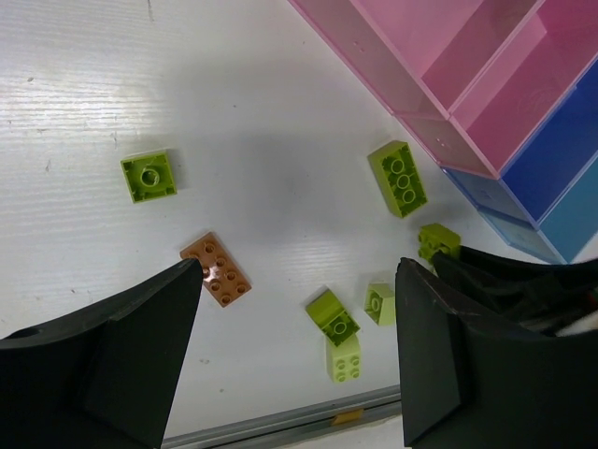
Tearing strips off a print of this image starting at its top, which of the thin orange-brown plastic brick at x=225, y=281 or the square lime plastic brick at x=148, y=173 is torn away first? The square lime plastic brick
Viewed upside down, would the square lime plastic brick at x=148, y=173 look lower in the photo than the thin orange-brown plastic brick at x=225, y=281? Yes
